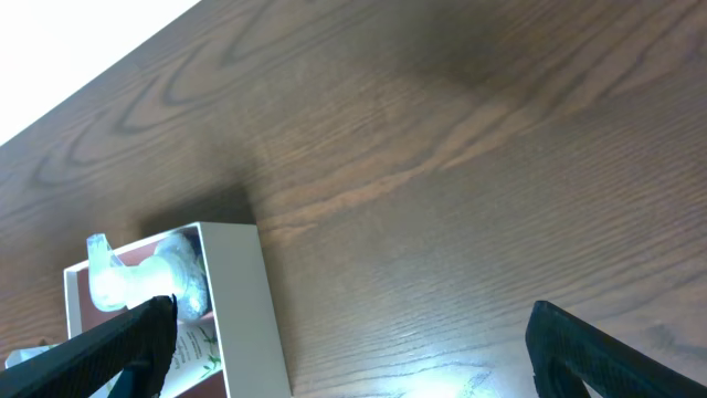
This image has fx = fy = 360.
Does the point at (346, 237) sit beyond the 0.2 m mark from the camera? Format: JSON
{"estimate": true}
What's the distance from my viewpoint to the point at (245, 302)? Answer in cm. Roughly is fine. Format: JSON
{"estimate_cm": 35}
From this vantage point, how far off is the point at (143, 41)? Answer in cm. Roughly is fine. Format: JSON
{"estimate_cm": 50}
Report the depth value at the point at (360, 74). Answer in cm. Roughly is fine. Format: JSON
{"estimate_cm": 38}
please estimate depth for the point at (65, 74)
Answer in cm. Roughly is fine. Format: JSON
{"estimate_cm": 52}
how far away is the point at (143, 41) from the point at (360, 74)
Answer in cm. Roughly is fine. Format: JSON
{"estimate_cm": 34}
